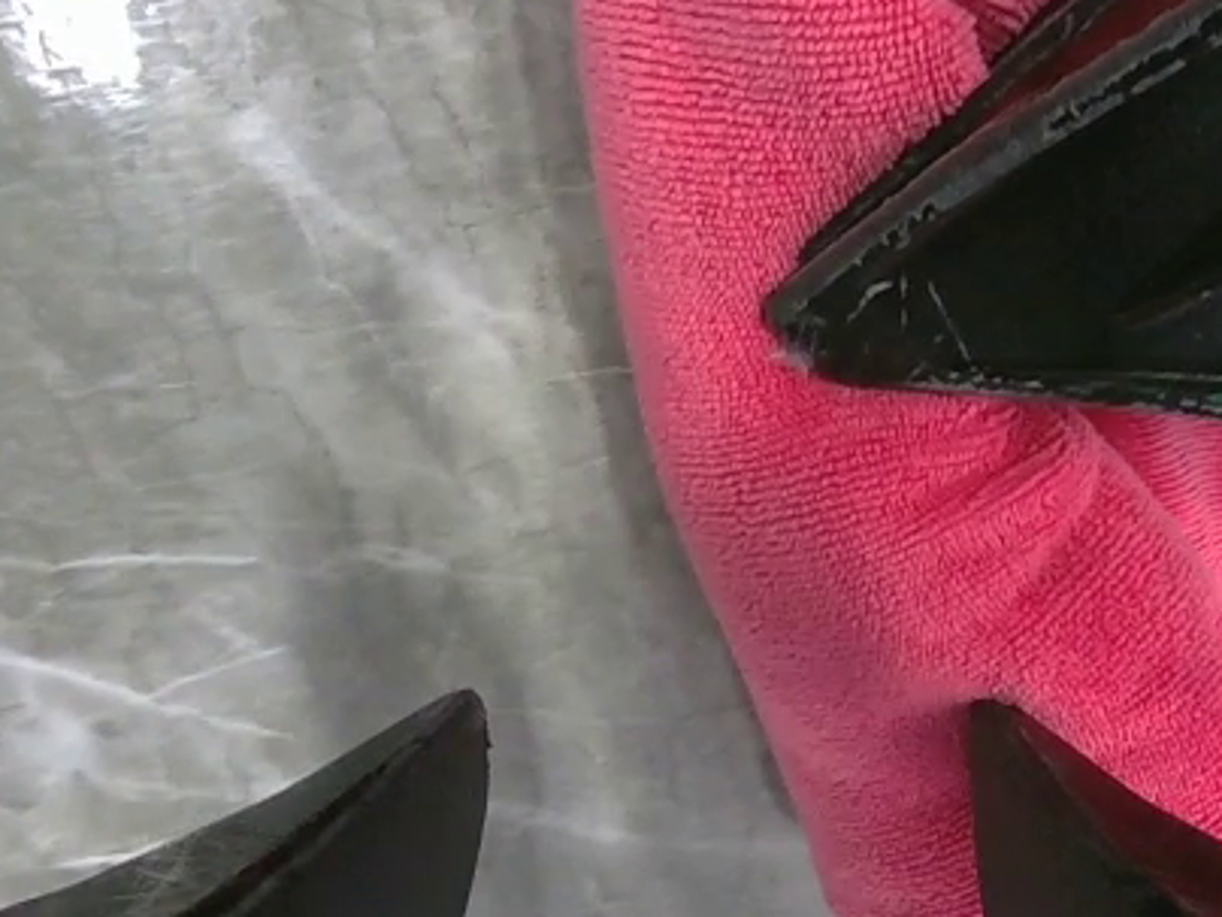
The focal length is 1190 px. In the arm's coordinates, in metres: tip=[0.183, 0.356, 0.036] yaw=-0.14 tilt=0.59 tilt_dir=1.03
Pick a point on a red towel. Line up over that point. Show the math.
Red towel: pixel (1220, 600)
Spot straight below the gripper: (687, 652)
Error right in the image ≈ 0.073 m
Error up in the image ≈ 0.008 m
Image right, in the arm's axes = (cos(yaw), sin(yaw)) = (cos(-0.14), sin(-0.14)) = (0.990, -0.140)
Image up, in the arm's axes = (-sin(yaw), cos(yaw)) = (0.140, 0.990)
Move = error right × image right + error up × image up = 0.073 × (0.990, -0.140) + 0.008 × (0.140, 0.990) = (0.073, -0.002) m
Target = tip + move = (0.183, 0.356) + (0.073, -0.002) = (0.256, 0.354) m
Length of the move = √(0.073² + (-0.002)²) = 0.073 m
Already lined up (within 0.02 m)? 0.073 ≥ 0.02, so no
